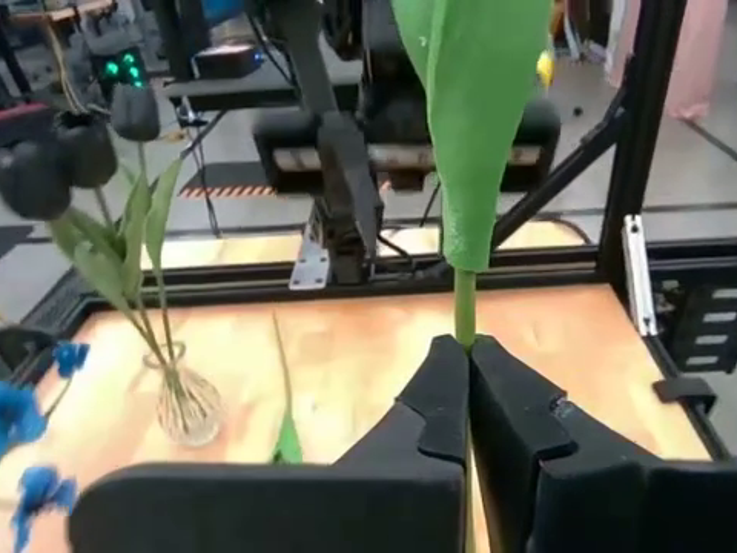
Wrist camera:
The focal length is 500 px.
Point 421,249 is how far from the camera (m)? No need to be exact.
approx. 0.80 m

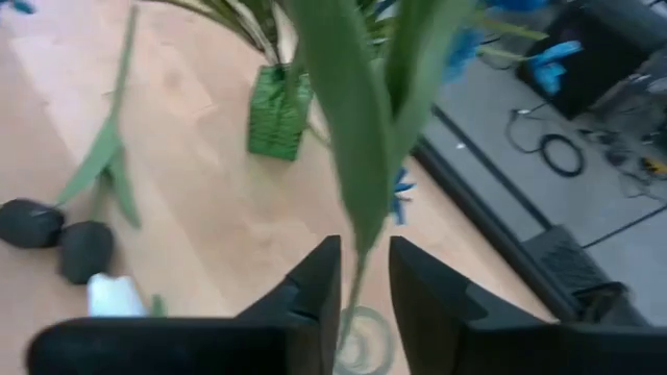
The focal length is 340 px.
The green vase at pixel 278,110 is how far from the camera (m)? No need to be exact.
approx. 0.29 m

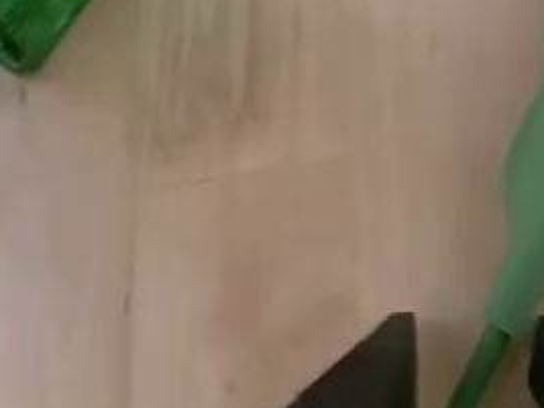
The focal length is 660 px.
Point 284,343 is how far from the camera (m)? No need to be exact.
approx. 0.12 m

